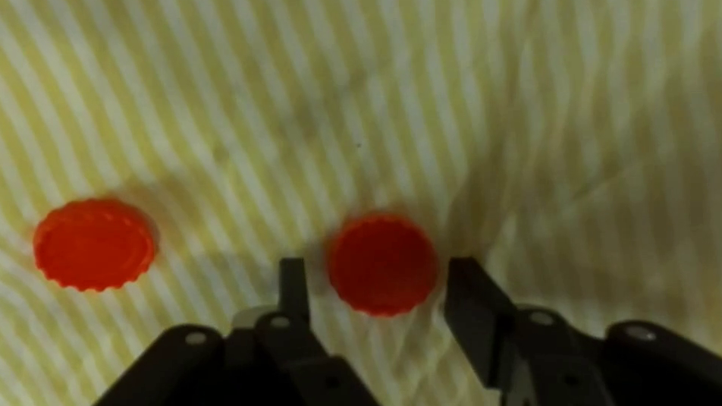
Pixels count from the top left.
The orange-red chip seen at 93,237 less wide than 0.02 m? no
